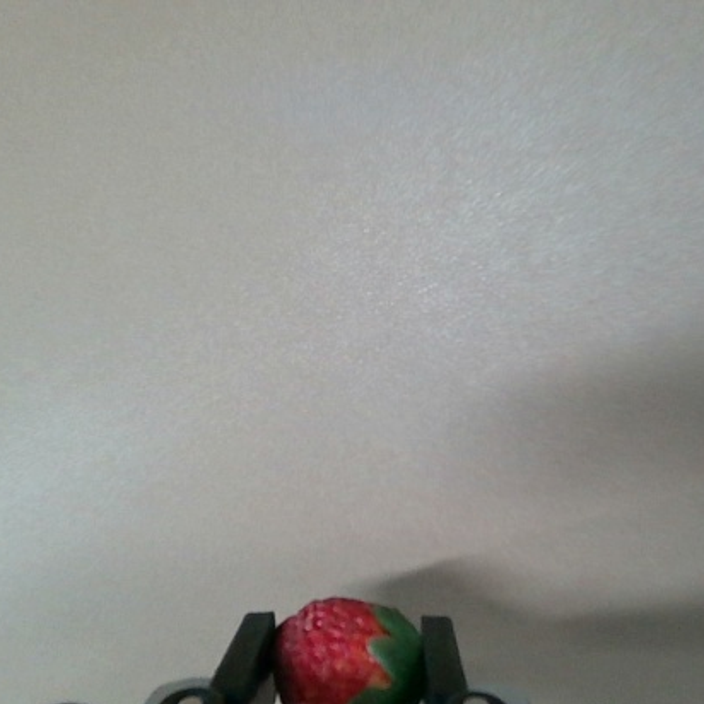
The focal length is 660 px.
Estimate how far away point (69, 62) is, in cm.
19.9
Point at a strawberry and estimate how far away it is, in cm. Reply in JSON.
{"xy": [347, 657], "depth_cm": 13.2}
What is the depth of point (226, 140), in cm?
18.2
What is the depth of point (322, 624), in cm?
13.8
